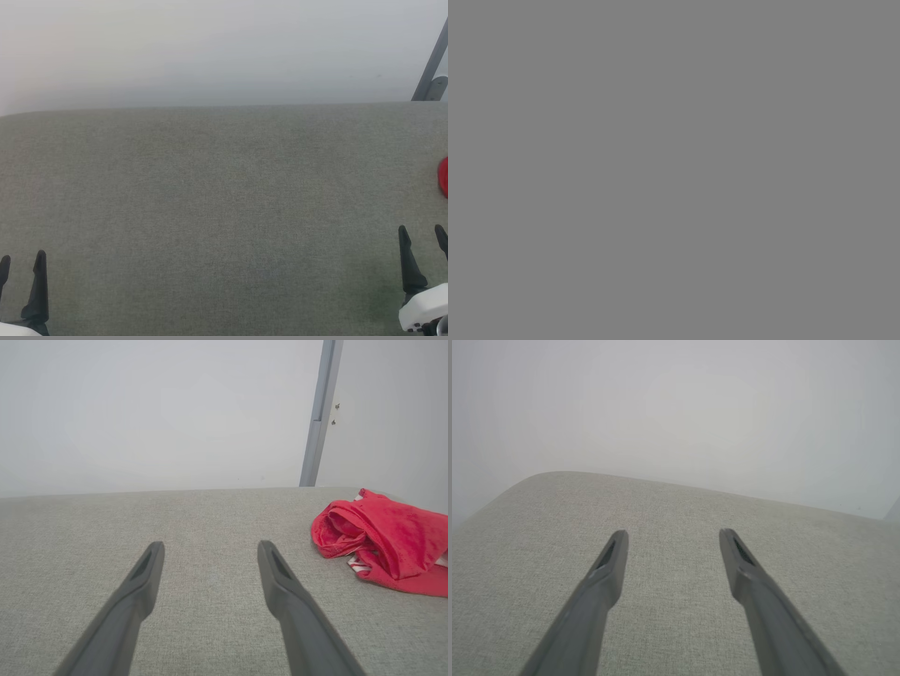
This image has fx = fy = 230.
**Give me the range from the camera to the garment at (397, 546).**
24.5 centimetres

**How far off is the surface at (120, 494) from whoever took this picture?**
43.5 centimetres

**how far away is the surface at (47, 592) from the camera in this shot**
22.4 centimetres

